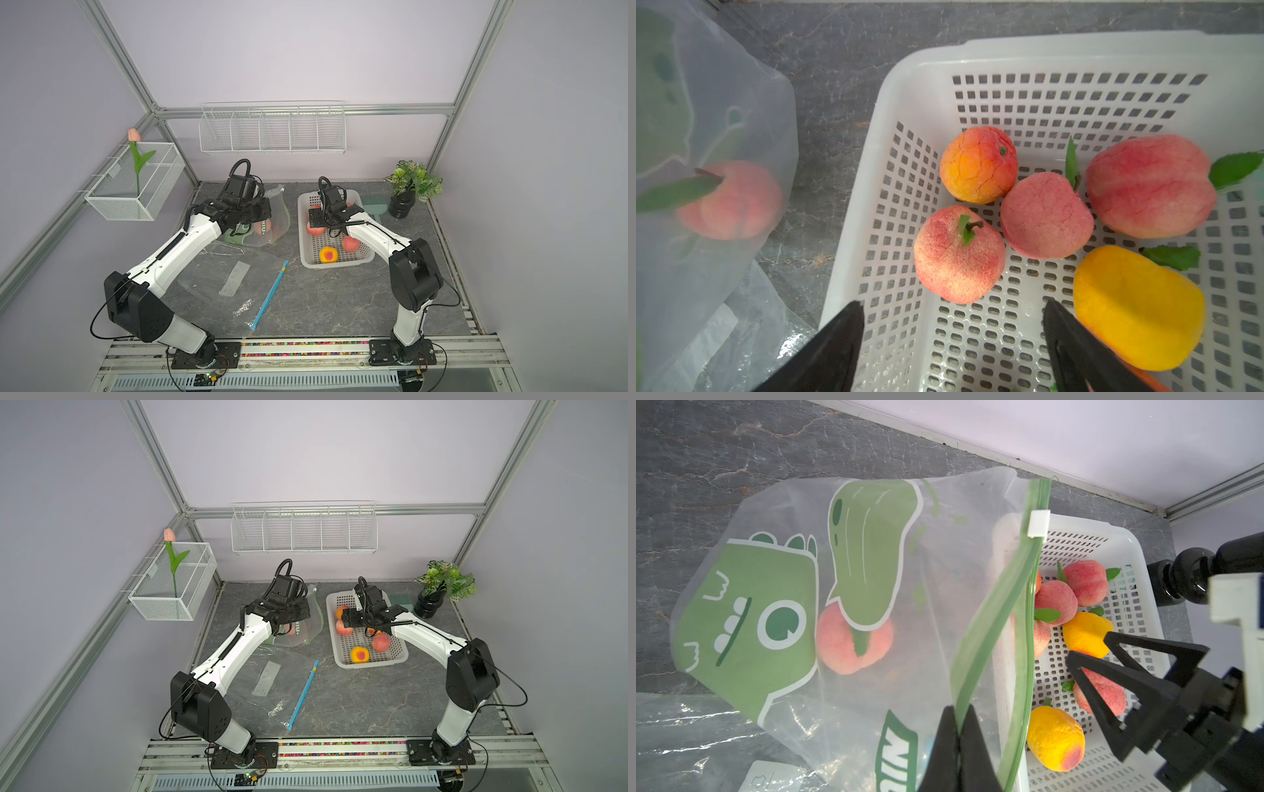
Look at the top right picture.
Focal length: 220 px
Which side would I find the white basket at pixel (853, 237) on relative to my fingers, left or right?
Answer:
I'd say left.
Tell me the along-axis distance from the gripper's tips to the white basket at pixel (853, 237).
Answer:
5.5 centimeters along the approach axis.
